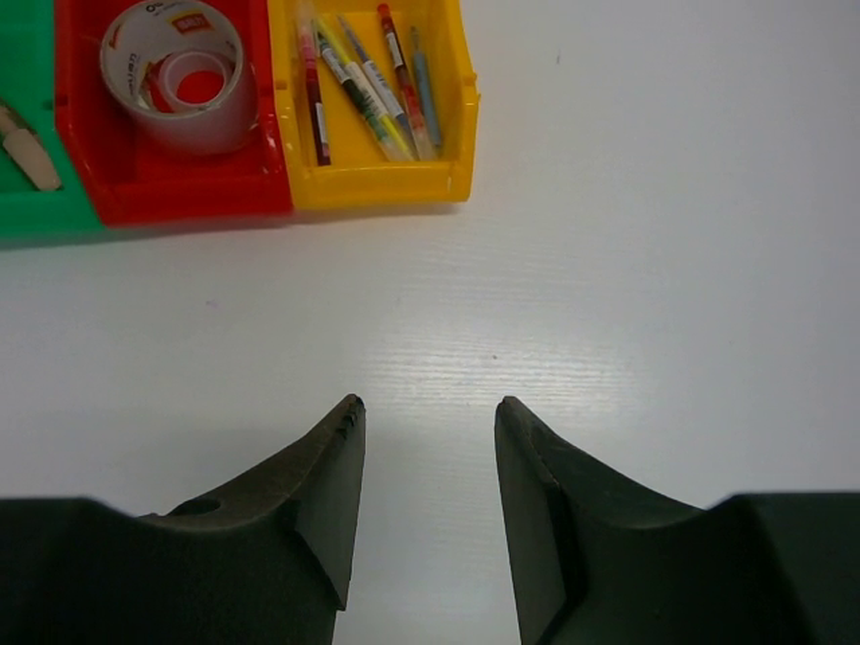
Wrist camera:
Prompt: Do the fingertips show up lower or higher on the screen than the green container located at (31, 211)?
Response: lower

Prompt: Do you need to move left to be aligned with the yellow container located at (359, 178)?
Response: yes

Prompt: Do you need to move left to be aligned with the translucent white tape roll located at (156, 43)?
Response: yes

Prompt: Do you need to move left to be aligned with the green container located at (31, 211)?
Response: yes

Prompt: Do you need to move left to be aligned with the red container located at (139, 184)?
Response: yes

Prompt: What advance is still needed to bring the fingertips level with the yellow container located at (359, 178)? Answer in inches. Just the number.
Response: 8.4

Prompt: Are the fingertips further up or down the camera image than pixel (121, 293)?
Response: down

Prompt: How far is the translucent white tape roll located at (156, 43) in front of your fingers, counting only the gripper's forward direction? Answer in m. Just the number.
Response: 0.286

